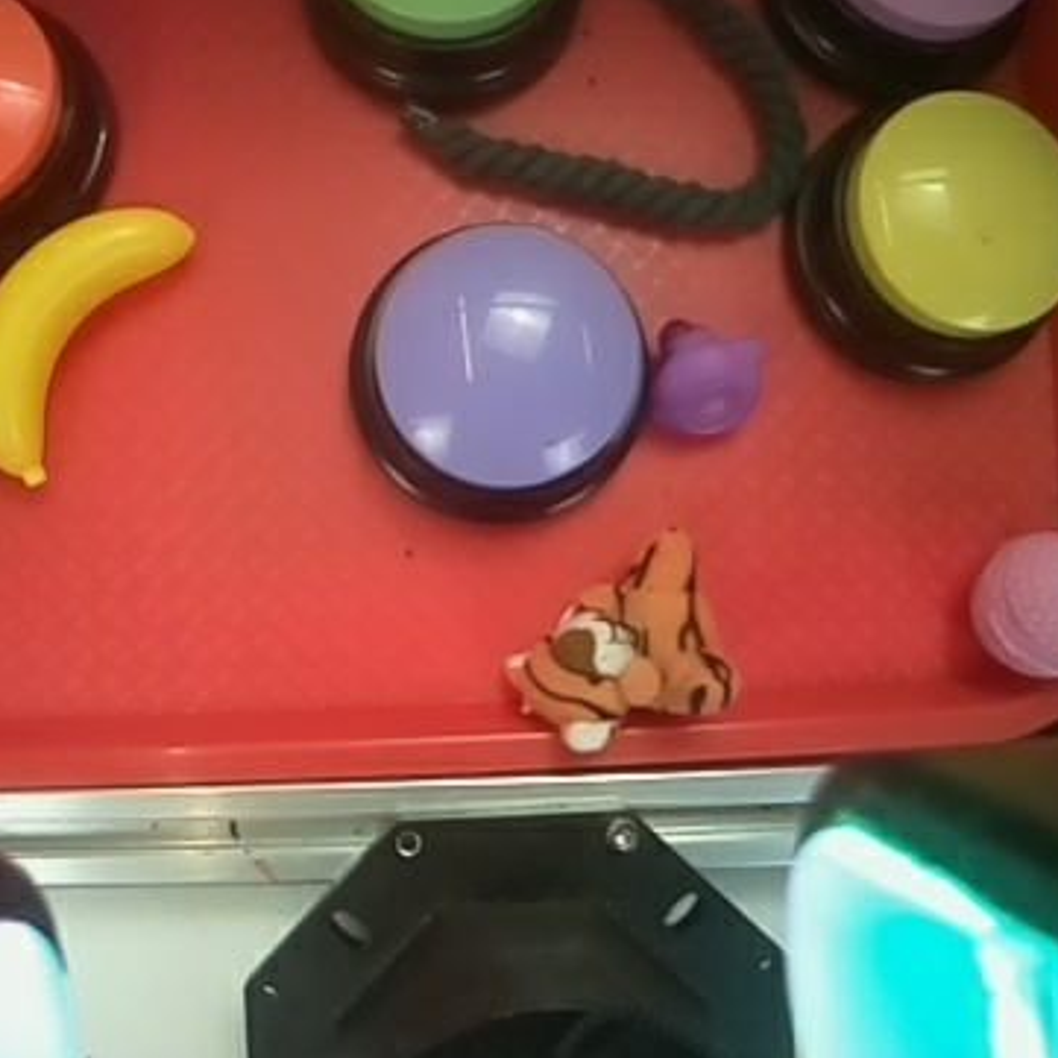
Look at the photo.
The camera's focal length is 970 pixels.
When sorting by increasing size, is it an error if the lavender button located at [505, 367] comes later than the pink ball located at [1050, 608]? no
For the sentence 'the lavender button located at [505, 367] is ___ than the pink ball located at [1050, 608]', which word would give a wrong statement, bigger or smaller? smaller
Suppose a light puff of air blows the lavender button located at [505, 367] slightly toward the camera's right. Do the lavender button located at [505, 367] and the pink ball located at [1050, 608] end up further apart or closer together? closer together
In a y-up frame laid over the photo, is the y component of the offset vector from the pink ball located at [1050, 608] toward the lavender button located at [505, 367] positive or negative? positive
